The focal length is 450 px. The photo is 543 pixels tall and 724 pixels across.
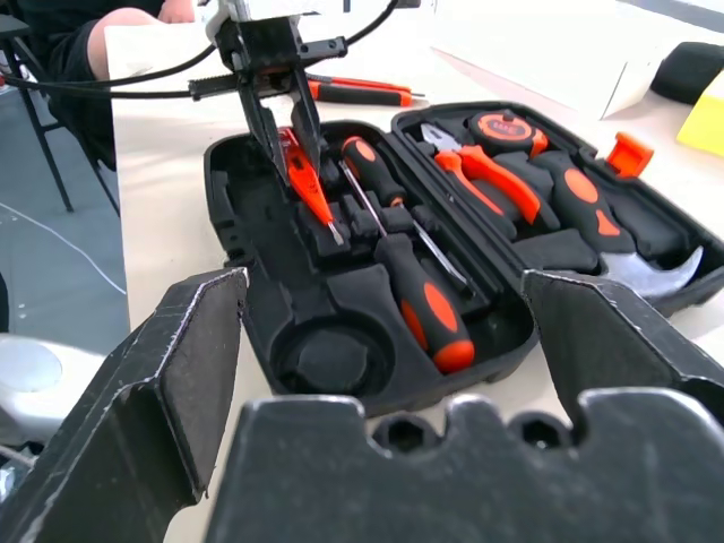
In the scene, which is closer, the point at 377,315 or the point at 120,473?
the point at 120,473

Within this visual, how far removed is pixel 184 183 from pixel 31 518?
12.62 inches

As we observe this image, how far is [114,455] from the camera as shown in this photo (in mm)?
56

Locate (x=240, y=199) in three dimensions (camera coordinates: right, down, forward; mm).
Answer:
(-80, -46, 303)

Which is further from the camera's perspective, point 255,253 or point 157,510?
point 255,253

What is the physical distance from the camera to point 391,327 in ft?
0.720

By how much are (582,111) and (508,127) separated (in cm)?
15.9

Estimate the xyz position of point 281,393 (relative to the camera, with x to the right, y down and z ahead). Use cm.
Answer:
(-3.3, 5.3, 19.1)

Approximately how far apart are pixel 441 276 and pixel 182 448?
20.7 cm

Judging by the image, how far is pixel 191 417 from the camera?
2.58 inches

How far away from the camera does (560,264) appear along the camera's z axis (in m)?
0.260

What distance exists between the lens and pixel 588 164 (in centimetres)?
33.5

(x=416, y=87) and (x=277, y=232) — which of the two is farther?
(x=416, y=87)

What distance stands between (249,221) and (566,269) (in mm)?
194

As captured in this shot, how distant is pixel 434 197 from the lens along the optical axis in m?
0.295

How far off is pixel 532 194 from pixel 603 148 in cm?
17.6

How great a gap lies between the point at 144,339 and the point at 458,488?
4.7cm

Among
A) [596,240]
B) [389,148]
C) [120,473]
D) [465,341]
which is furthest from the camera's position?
[389,148]

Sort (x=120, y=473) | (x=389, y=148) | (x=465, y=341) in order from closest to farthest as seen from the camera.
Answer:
(x=120, y=473), (x=465, y=341), (x=389, y=148)

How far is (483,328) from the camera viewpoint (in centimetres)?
23.8

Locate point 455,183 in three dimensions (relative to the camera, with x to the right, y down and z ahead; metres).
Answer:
(0.066, -0.058, 0.307)

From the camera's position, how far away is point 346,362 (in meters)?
0.211

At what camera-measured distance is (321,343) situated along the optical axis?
0.217 metres
